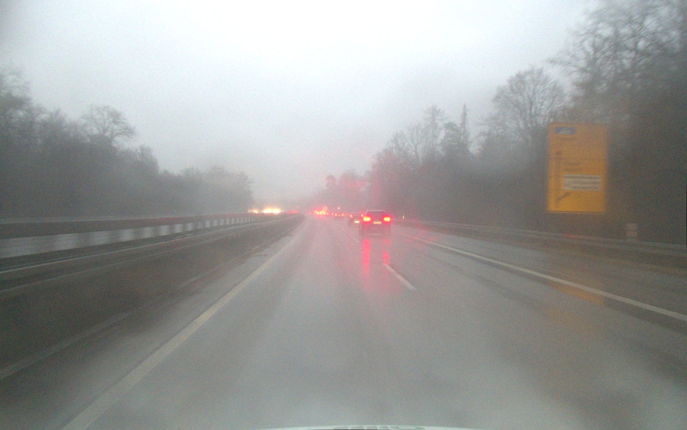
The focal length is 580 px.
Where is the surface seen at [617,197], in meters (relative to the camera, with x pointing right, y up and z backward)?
(12.32, 0.62, -26.48)

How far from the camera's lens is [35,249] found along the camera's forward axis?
318 inches

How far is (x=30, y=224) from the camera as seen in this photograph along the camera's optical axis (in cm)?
730

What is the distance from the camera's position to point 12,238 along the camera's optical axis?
6.77 m

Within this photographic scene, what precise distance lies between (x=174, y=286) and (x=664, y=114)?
23576 mm

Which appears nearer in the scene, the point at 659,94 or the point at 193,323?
the point at 193,323

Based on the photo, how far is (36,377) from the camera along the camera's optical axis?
5236 mm

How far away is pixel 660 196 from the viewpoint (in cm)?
2552

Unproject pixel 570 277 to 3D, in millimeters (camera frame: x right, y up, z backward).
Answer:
(9628, -2743, -25077)

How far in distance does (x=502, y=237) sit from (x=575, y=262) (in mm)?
3556

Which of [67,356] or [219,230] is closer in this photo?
[67,356]

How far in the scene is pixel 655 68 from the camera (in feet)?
83.6

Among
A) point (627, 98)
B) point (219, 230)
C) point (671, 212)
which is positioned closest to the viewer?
point (219, 230)

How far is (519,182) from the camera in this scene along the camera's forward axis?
27.2 meters

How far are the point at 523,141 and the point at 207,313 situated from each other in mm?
21549

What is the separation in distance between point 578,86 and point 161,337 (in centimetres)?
2430

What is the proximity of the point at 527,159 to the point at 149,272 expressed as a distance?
2117 cm

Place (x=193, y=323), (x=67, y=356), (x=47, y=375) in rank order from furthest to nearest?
(x=193, y=323), (x=67, y=356), (x=47, y=375)

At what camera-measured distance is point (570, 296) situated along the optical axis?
25.1 meters

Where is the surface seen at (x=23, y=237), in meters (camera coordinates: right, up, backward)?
(-3.98, -0.31, -7.07)

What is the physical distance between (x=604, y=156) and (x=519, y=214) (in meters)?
4.61

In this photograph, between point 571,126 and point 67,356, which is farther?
point 571,126

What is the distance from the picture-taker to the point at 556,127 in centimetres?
2677
